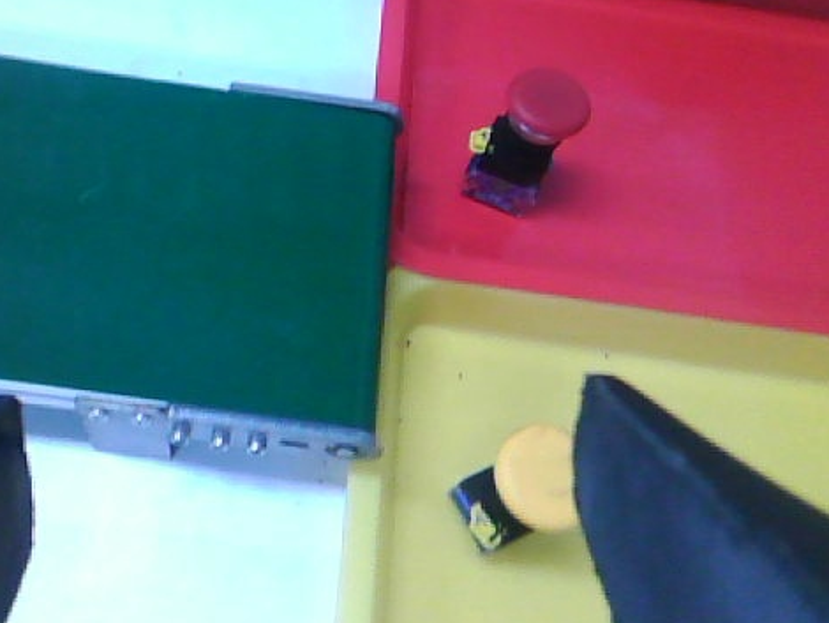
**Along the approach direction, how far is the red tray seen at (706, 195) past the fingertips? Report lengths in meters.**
Approximately 0.341 m.

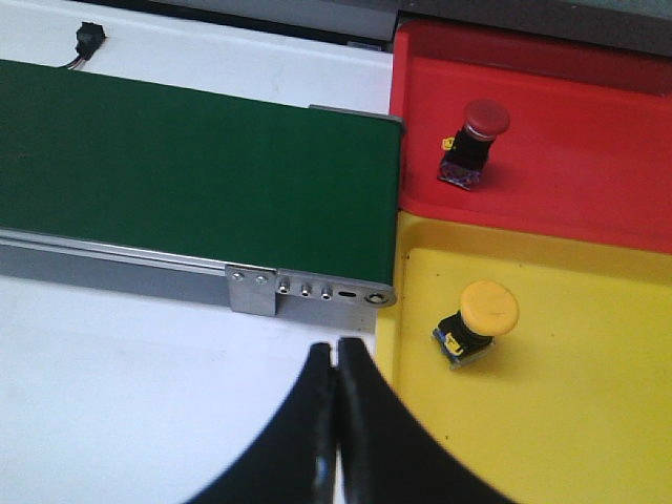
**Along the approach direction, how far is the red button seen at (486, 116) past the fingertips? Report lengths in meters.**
Approximately 0.325 m.

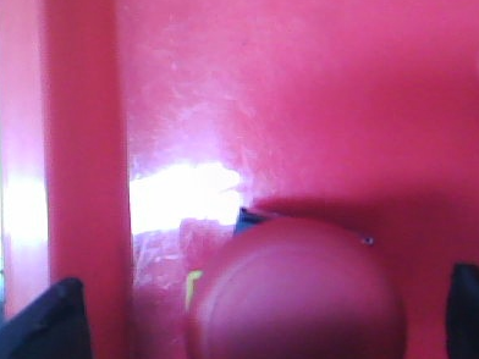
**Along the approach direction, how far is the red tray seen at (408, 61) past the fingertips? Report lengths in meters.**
Approximately 0.079 m.

